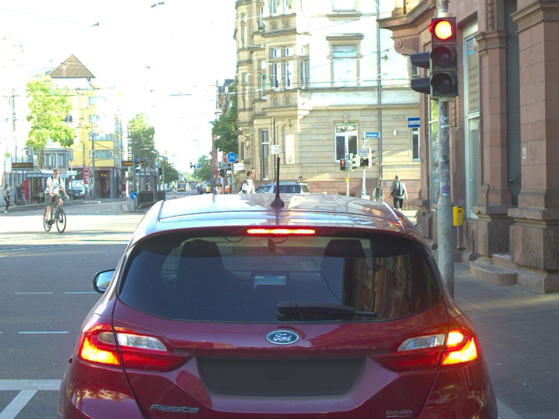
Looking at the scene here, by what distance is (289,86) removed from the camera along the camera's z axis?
6342cm

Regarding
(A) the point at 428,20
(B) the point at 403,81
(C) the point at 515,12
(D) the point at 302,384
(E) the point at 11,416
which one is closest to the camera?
(D) the point at 302,384

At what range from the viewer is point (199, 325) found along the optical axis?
13.8 ft

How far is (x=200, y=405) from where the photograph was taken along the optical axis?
13.5 ft

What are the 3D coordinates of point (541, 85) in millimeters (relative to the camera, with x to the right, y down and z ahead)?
(3306, -1564, 15135)

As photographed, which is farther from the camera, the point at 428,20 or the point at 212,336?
the point at 428,20

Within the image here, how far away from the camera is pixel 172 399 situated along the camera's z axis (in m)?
4.17

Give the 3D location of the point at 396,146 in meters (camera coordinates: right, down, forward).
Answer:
(6.09, -3.29, 62.40)

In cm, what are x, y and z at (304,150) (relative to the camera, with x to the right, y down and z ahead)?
(134, -309, 6304)

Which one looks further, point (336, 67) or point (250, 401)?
point (336, 67)

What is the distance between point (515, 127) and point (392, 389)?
13.5 meters

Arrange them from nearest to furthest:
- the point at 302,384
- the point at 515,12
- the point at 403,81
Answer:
1. the point at 302,384
2. the point at 515,12
3. the point at 403,81

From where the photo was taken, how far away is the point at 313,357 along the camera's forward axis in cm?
417

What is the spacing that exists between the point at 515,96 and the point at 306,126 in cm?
4571

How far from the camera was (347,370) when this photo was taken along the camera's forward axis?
13.9 feet

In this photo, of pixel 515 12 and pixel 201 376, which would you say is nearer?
pixel 201 376

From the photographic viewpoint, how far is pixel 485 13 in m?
17.9

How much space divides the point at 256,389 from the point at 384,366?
46cm

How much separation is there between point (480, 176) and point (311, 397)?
15962 millimetres

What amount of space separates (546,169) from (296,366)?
1120 cm

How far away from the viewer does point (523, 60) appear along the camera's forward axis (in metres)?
17.3

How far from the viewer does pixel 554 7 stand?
47.3 ft

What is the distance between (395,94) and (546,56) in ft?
157
